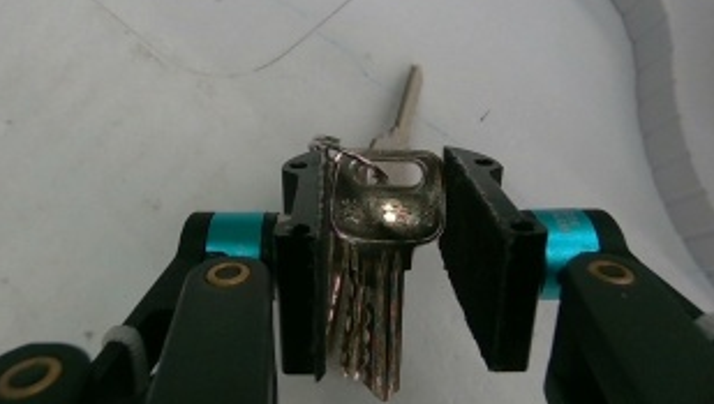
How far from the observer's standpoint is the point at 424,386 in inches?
5.02

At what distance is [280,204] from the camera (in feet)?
0.445

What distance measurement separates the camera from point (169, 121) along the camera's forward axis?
0.140m

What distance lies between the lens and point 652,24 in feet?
0.478

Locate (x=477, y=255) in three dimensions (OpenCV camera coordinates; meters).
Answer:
(0.020, 0.009, 0.087)

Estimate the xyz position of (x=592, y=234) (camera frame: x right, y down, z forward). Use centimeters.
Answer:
(3.7, 0.5, 8.0)

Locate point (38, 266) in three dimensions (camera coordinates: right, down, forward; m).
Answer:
(-0.083, 0.017, 0.128)

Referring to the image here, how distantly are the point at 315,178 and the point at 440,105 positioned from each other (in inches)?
2.66

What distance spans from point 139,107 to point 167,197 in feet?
0.094

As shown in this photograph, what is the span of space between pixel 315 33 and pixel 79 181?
0.261 feet

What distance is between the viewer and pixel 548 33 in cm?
15.4

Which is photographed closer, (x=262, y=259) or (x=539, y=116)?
(x=262, y=259)

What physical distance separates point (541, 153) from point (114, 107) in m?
0.123

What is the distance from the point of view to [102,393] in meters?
0.058

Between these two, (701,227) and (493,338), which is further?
(701,227)

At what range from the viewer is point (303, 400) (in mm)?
125

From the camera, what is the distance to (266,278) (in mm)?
69

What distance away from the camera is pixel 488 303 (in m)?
0.083

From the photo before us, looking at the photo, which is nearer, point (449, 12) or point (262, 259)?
point (262, 259)

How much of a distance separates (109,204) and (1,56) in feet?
0.194

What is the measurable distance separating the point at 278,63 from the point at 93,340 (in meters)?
0.090
